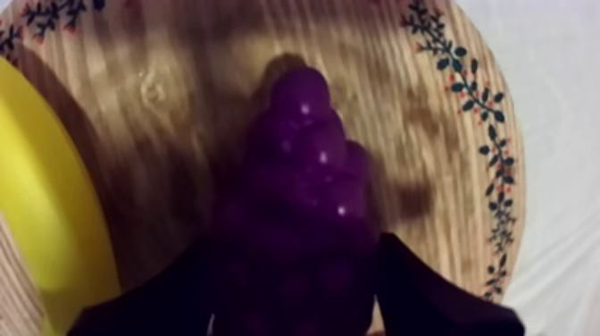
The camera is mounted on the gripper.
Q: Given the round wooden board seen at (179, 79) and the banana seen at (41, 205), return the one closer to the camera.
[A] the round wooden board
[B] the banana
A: B
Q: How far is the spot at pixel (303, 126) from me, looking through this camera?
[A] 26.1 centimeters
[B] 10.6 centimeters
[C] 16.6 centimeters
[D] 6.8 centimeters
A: B
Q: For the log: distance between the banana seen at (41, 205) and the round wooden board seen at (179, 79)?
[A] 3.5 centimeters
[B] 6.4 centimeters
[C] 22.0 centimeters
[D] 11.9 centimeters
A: B
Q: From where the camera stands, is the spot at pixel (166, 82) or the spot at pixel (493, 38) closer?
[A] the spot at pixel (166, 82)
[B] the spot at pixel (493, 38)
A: A
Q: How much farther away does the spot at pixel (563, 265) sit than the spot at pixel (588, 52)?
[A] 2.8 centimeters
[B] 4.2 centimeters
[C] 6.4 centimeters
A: B
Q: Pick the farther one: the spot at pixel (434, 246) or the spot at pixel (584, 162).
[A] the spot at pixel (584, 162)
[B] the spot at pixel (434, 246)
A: A
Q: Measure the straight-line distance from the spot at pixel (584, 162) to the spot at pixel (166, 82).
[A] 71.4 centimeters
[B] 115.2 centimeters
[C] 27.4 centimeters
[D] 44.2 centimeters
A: C
